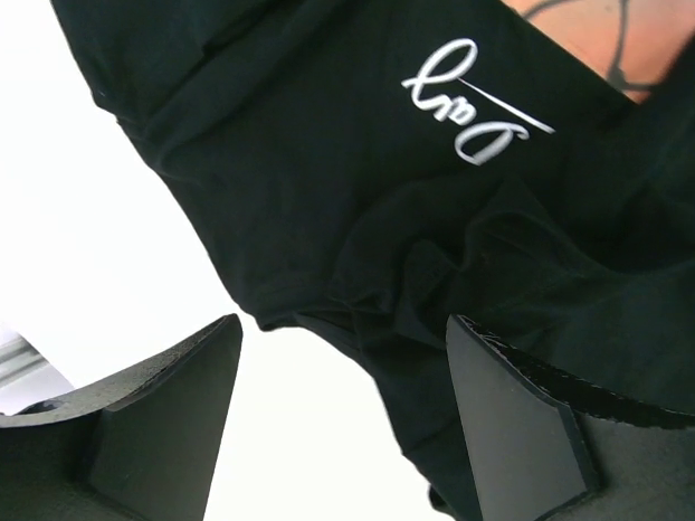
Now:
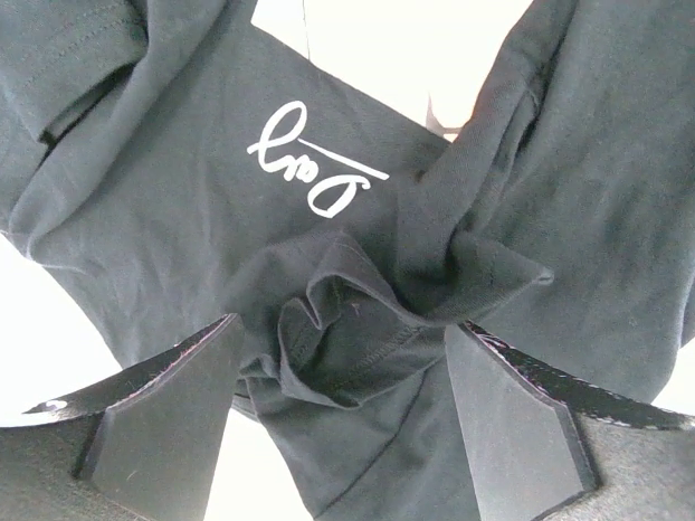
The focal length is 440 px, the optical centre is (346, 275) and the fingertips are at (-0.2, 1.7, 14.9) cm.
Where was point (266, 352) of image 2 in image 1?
[388, 288]
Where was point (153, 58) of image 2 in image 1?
out of view
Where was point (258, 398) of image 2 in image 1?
[364, 333]
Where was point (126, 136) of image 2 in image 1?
[283, 56]
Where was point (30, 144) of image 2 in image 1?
[189, 52]
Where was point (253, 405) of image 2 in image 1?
[358, 339]
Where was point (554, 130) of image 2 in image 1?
out of view
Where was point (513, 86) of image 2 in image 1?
out of view
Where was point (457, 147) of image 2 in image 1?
[657, 102]
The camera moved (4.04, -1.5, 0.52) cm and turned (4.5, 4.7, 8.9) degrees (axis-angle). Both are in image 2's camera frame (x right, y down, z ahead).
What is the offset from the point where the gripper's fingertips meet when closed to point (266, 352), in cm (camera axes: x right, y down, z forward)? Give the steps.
In image 1: (388, 288)
Lens distortion: small
Corrected for the turn = (388, 288) rotated by (-4.5, -4.7, -8.9) degrees = (356, 319)
Parallax in x = 356 − 266 = 90 px
Pixels from centre = 356 − 346 = 10 px
Depth = (focal length × move right − pixels from centre × move ahead) ÷ parallax = (440 × 4.04 − 10 × 0.52) ÷ 90 = (1777.6 − 5.2) ÷ 90 = 1772.4 ÷ 90 = 19.7 cm
Right of the camera = (x − centre x) × depth ÷ focal length = (266 − 346) × 19.7 ÷ 440 = -3.6 cm
Down from the camera = (y − centre y) × depth ÷ focal length = (352 − 275) × 19.7 ÷ 440 = 3.4 cm
From the fingertips = (right, down, depth) − fingertips = (-3.6, 3.4, 19.7) − (-0.2, 1.7, 14.9) = (-3.4, 1.7, 4.8) cm
Would the fingertips close on that exact spot? no
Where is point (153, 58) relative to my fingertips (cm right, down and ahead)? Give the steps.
In image 1: out of view, so can't triangulate
Depth ≈ 16.7 cm
Right of the camera = (x − centre x) × depth ÷ focal length = (153 − 346) × 16.7 ÷ 440 = -7.3 cm
Down from the camera = (y − centre y) × depth ÷ focal length = (58 − 275) × 16.7 ÷ 440 = -8.2 cm
From the fingertips = (right, down, depth) − fingertips = (-7.3, -8.2, 16.7) − (-0.2, 1.7, 14.9) = (-7.1, -9.9, 1.8) cm
Would the fingertips close on that exact spot? no
